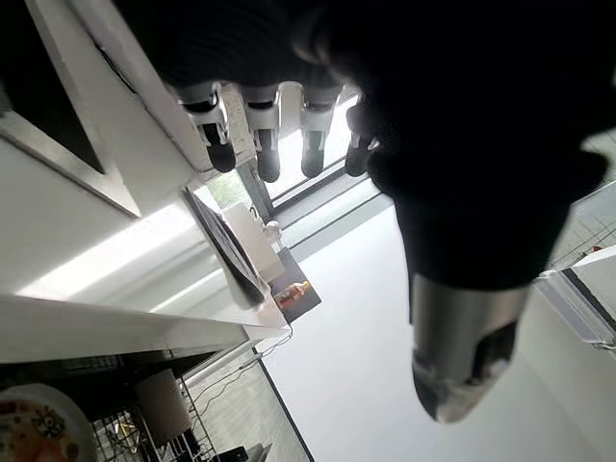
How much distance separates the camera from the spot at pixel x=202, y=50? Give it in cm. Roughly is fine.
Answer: Its depth is about 7 centimeters.
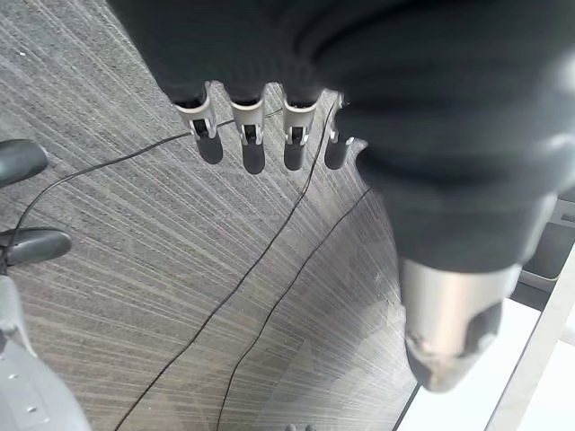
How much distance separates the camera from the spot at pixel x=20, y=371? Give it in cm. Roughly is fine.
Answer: Its depth is about 26 centimeters.
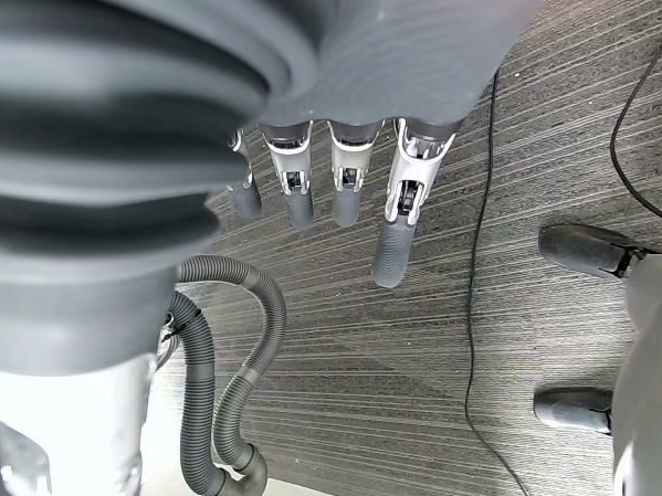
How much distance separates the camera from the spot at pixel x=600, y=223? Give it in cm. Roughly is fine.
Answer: Its depth is about 52 centimeters.
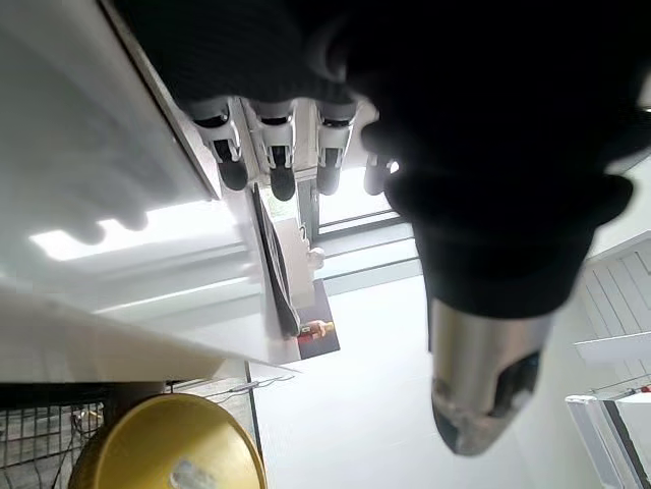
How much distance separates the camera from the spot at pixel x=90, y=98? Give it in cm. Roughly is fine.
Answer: Its depth is about 10 centimeters.
